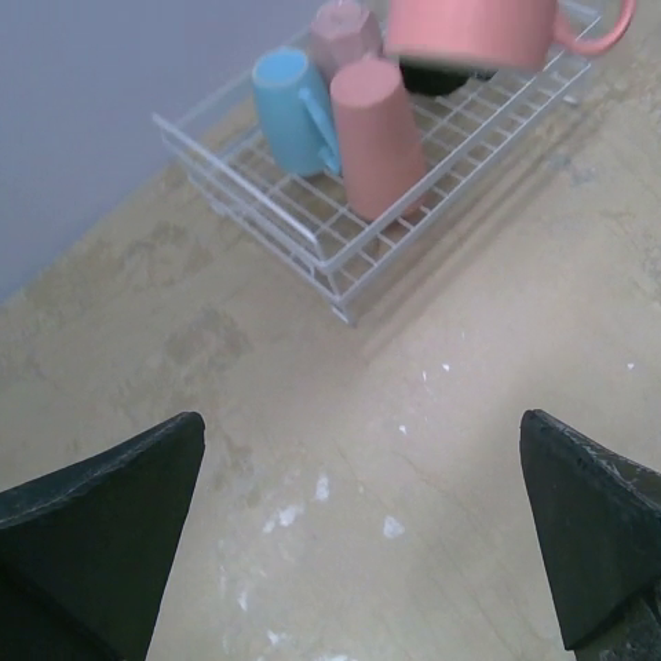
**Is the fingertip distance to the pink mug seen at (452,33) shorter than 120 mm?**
nope

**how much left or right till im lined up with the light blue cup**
left 82 mm

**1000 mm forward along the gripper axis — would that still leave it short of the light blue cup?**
nope

